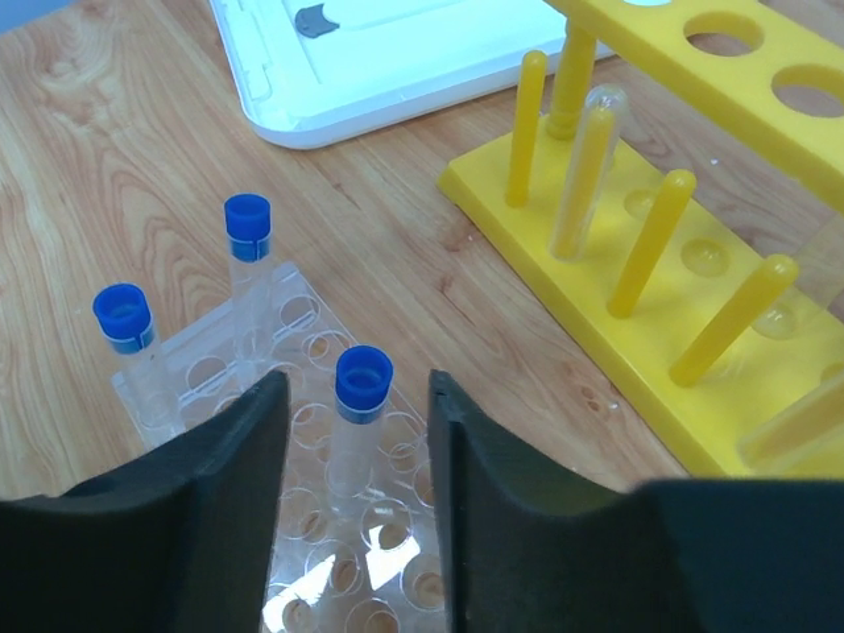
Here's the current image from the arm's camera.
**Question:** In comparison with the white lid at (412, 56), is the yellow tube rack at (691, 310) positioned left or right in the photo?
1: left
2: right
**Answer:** 2

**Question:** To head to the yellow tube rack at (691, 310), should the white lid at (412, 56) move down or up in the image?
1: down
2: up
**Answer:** 1

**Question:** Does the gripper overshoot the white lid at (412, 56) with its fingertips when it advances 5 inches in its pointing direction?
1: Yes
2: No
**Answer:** 2

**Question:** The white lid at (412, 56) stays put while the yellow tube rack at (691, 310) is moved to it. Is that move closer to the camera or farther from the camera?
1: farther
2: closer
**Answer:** 1

